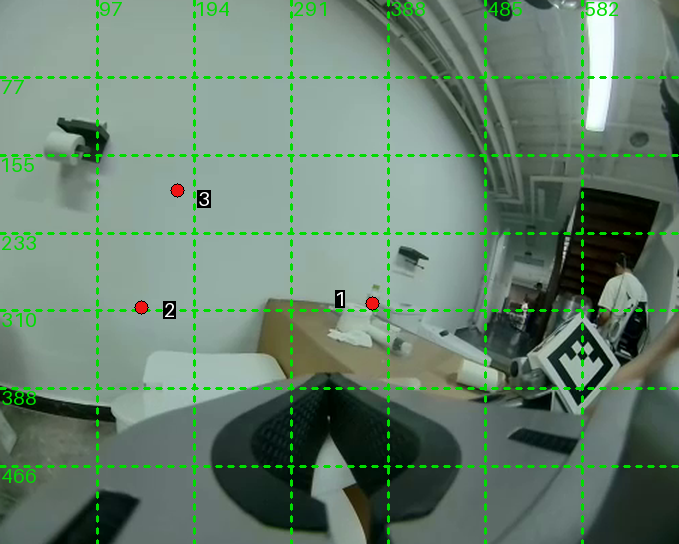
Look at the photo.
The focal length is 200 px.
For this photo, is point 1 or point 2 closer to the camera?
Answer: point 2
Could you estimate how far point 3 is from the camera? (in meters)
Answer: 0.533m
